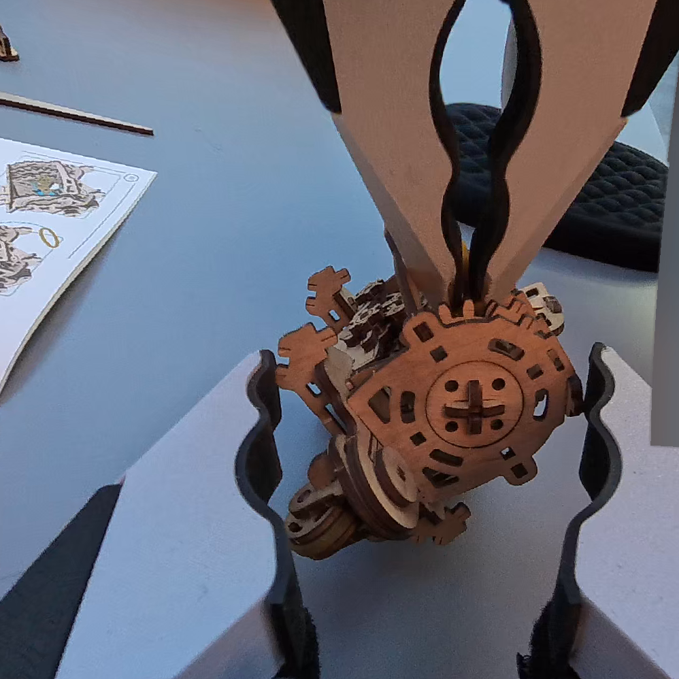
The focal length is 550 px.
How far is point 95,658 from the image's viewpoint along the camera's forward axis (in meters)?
0.067

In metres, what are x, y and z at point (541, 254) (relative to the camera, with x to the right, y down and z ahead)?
(0.117, -0.048, 0.302)

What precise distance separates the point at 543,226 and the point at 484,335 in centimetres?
2.9

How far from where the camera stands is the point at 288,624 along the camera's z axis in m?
0.073

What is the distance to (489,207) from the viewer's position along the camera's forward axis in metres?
0.134

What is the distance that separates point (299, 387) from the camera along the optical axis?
0.450 feet

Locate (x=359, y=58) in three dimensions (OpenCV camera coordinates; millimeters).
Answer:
(5, -52, 110)

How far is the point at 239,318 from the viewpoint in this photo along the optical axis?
0.244 m

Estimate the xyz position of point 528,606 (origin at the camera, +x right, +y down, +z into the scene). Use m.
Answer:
(0.062, 0.087, 0.163)

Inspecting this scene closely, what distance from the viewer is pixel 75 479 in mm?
187

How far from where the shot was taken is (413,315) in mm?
125

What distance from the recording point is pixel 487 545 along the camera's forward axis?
17.7cm

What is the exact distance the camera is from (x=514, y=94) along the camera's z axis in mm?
120
